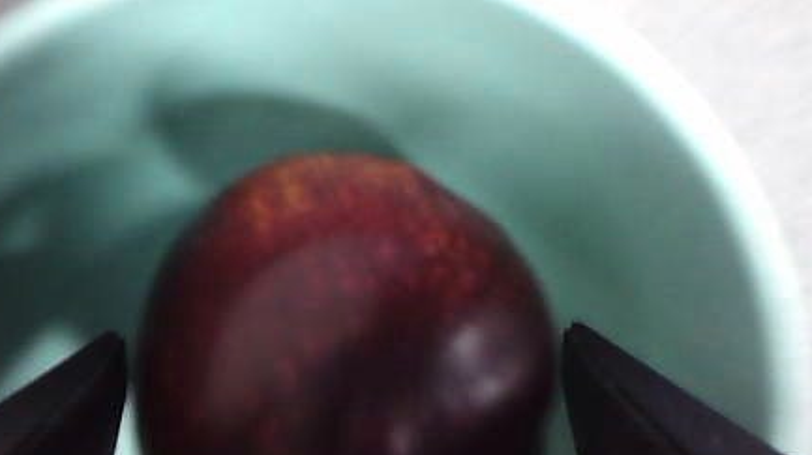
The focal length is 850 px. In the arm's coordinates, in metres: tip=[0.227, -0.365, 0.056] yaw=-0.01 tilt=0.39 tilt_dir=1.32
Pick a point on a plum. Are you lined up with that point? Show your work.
Plum: at (344, 375)
Spot straight below the gripper: (354, 353)
Offset right in the image: about -0.004 m
Offset up in the image: about 0.003 m
Image right, in the arm's axes = (cos(yaw), sin(yaw)) = (cos(-0.01), sin(-0.01)) = (1.000, -0.010)
Image up, in the arm's axes = (-sin(yaw), cos(yaw)) = (0.010, 1.000)
Move = offset right * image right + offset up * image up = -0.004 * (1.000, -0.010) + 0.003 * (0.010, 1.000) = (-0.004, 0.003) m
Target = tip + move = (0.227, -0.365) + (-0.004, 0.003) = (0.223, -0.362) m
Distance to move = sqrt((-0.004)^2 + 0.003^2) = 0.005 m
Lined up (within 0.02 m)? 0.005 < 0.02, so yes
